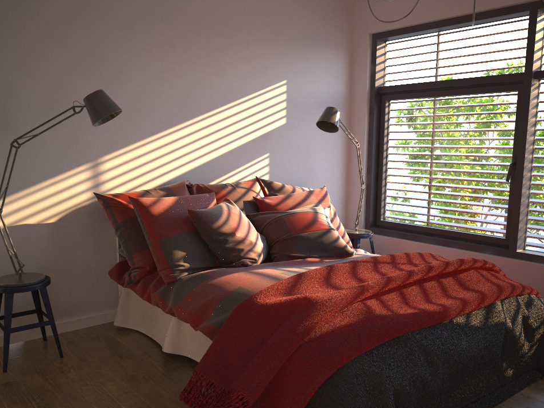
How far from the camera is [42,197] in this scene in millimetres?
3338

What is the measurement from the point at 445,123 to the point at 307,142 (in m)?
1.24

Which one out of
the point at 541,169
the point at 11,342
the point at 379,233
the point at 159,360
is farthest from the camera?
the point at 379,233

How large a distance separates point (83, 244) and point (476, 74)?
3430 millimetres

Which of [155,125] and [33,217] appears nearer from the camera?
[33,217]

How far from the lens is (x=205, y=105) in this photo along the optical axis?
4.08 meters

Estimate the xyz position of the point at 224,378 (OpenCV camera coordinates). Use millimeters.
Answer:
(-210, 778, 2228)

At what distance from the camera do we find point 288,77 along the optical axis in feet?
15.1

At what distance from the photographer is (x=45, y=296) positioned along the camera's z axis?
302 cm

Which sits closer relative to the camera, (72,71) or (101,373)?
(101,373)

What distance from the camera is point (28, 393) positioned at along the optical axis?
2.63m

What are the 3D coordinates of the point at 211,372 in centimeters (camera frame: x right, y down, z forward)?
(-28, 77, 229)

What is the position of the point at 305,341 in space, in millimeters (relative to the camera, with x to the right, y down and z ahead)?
(146, 591, 2172)

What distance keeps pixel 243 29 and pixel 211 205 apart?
5.15 ft

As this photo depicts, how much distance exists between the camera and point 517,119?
4.07 m

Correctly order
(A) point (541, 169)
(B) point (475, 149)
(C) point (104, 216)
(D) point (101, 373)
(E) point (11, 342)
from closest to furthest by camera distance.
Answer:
1. (D) point (101, 373)
2. (E) point (11, 342)
3. (C) point (104, 216)
4. (A) point (541, 169)
5. (B) point (475, 149)

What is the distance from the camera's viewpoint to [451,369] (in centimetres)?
233

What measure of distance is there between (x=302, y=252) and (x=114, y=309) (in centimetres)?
147

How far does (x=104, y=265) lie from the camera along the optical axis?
12.0 ft

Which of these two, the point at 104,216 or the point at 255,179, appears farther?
the point at 255,179

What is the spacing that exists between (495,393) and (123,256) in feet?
8.27

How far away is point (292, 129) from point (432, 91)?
4.26 ft

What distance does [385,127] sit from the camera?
5052 mm
